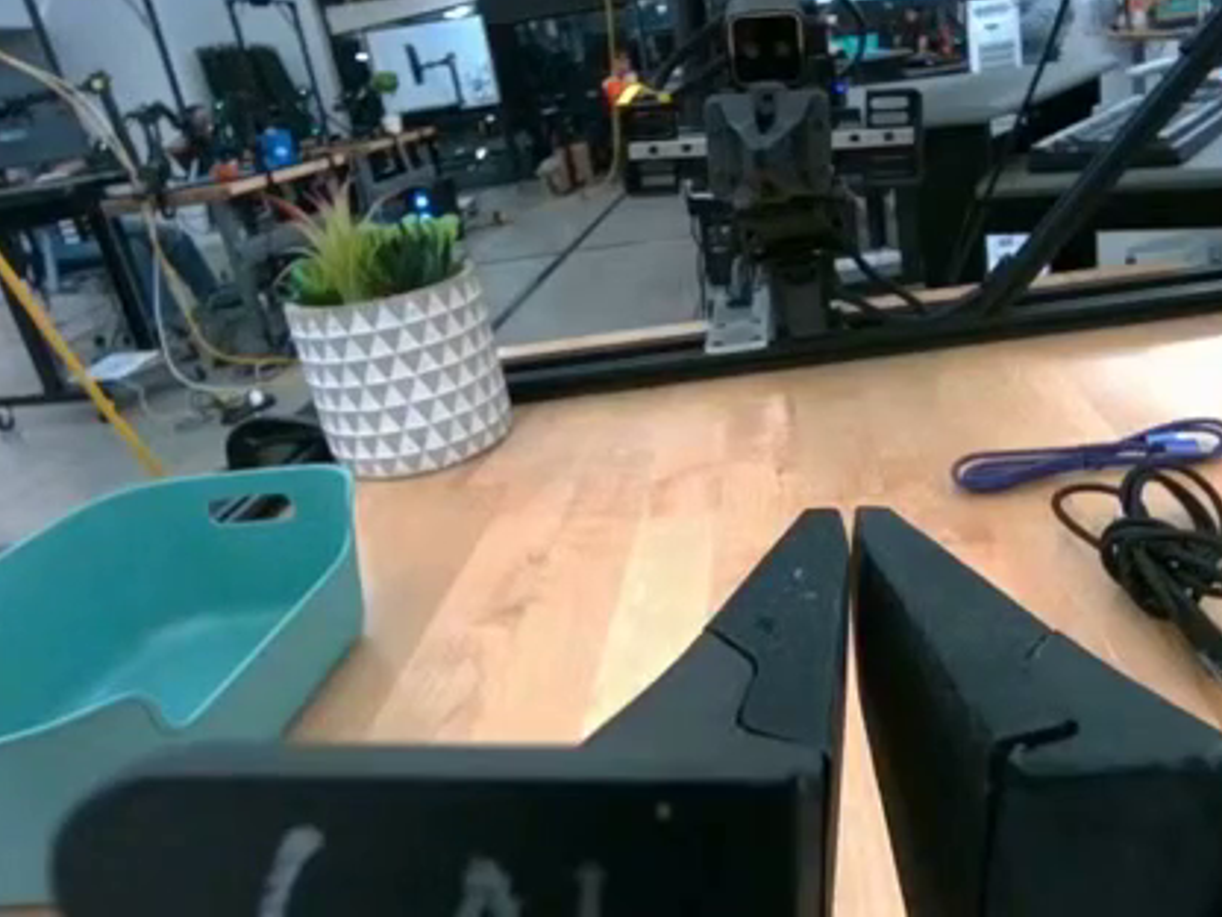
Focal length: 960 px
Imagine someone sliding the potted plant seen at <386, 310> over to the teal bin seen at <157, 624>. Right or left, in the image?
left

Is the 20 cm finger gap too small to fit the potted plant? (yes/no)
No

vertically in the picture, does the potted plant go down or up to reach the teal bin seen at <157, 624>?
down

